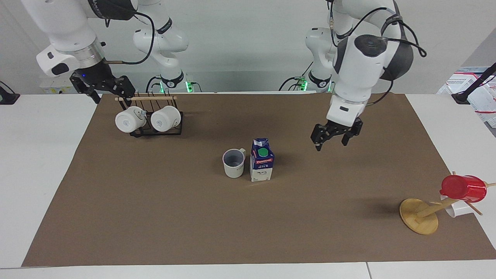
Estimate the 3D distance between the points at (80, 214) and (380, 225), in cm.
108.7
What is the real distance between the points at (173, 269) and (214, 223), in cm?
18.9
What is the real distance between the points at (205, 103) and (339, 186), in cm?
73.4
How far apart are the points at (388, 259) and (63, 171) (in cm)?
125.9
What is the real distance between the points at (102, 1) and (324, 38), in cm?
92.8
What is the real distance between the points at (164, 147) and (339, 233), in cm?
77.8
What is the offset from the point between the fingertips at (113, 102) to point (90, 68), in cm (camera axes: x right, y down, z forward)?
3.1, -5.6, -15.0
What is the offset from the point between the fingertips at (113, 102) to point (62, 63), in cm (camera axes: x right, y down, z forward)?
0.3, -5.2, -19.8
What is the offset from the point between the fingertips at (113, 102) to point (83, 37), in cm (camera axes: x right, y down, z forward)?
5.4, -10.3, -20.6
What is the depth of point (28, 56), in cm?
168.3
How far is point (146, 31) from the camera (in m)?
1.078
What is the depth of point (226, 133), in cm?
109.6
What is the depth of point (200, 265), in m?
0.776
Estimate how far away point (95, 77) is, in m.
0.571
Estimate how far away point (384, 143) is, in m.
1.077
